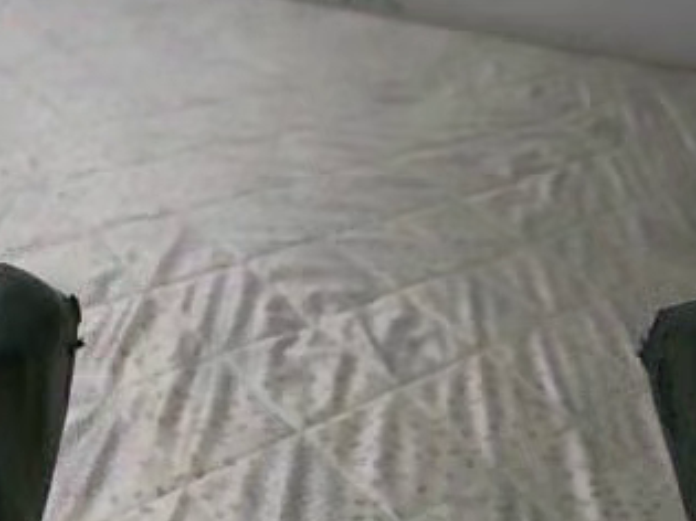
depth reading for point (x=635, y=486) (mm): 610
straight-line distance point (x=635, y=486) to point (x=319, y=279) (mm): 284
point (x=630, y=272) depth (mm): 838
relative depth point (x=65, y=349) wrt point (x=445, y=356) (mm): -588
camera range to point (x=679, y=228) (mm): 929
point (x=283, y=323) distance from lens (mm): 677
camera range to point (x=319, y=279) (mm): 735
